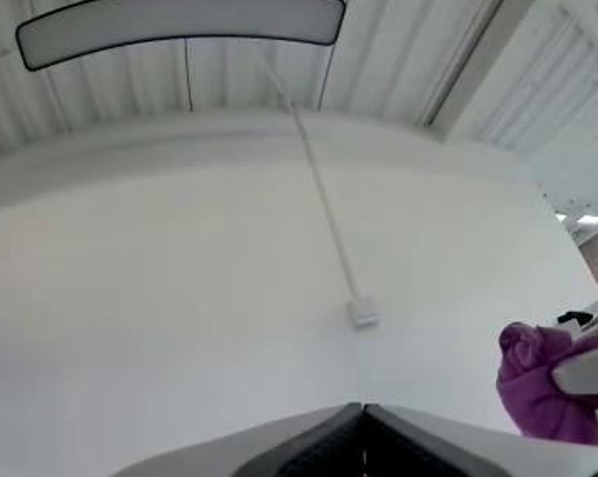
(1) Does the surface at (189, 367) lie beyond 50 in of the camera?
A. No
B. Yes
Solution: A
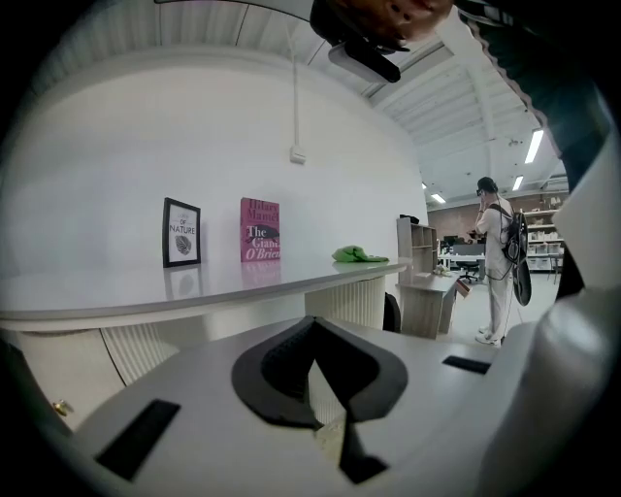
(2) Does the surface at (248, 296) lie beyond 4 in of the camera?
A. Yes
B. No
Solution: A
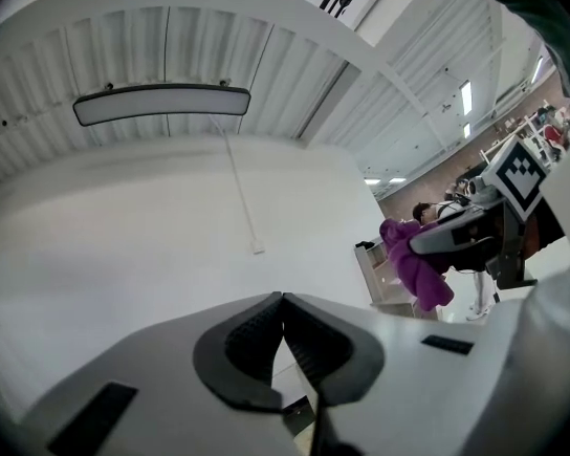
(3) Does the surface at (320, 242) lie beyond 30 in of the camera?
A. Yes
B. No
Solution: A
